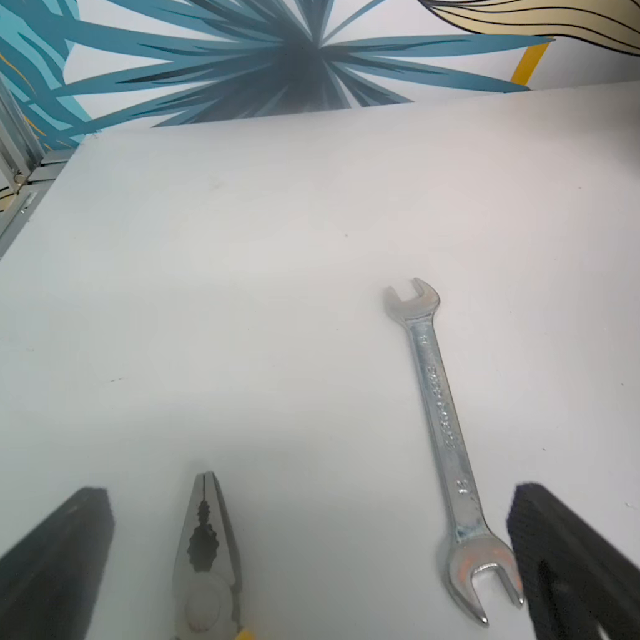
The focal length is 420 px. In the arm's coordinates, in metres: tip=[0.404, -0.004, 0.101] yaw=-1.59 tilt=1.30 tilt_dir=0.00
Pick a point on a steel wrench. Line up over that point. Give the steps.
Steel wrench: pixel (477, 553)
Going straight down, the gripper lands at: (323, 597)
Error right in the image ~ 0.058 m
Error up in the image ~ 0.011 m
Image right, in the arm's axes = (cos(yaw), sin(yaw)) = (cos(-1.59), sin(-1.59)) = (-0.019, -1.000)
Image up, in the arm's axes = (-sin(yaw), cos(yaw)) = (1.000, -0.019)
Move = error right * image right + error up * image up = 0.058 * (-0.019, -1.000) + 0.011 * (1.000, -0.019) = (0.010, -0.058) m
Target = tip + move = (0.404, -0.004) + (0.010, -0.058) = (0.414, -0.062) m
Length of the move = sqrt(0.010**2 + (-0.058)**2) = 0.059 m
Already lined up (within 0.02 m)? 0.059 >= 0.02, so no
